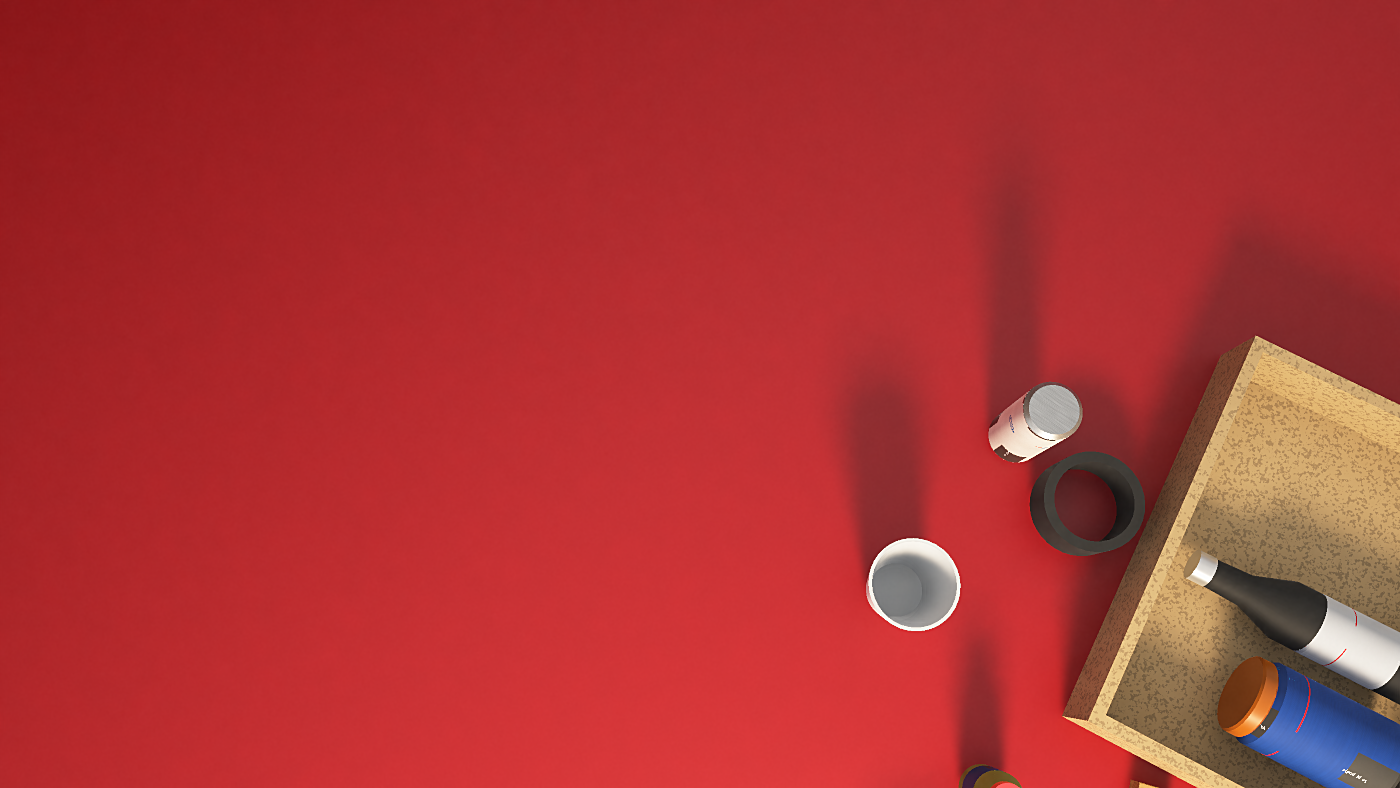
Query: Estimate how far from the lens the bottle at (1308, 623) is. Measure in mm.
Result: 1047 mm
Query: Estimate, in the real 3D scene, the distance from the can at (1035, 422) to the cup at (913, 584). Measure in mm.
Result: 207 mm
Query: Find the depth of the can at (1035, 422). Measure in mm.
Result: 1014 mm
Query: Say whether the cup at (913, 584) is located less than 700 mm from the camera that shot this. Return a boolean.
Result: False
